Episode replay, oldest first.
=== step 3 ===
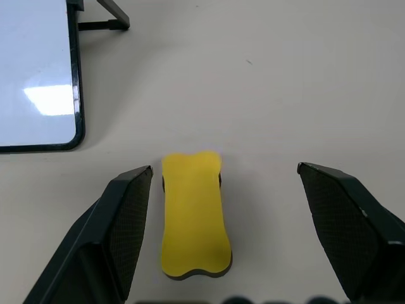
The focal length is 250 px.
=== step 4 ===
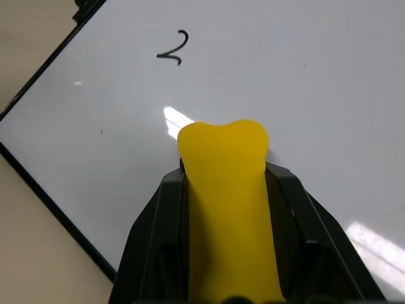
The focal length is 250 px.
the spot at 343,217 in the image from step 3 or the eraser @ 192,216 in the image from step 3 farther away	the eraser @ 192,216 in the image from step 3
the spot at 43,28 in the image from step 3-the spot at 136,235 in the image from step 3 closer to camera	the spot at 136,235 in the image from step 3
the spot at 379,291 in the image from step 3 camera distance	6.2 centimetres
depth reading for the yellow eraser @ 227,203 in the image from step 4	8.8 centimetres
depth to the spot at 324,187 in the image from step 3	8.2 centimetres
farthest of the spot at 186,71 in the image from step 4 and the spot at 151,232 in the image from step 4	the spot at 186,71 in the image from step 4
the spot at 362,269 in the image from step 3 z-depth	6.4 centimetres
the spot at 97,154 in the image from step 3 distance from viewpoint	13.7 centimetres
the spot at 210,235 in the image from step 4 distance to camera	8.4 centimetres
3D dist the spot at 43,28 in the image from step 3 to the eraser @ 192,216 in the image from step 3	12.6 centimetres
